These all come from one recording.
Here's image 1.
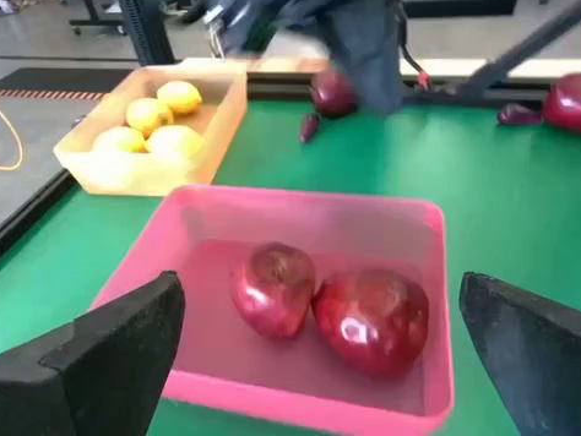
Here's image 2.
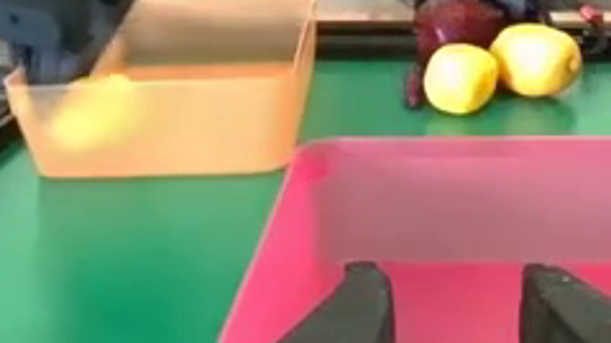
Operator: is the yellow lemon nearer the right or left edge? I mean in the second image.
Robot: right
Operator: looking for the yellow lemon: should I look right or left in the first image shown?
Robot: left
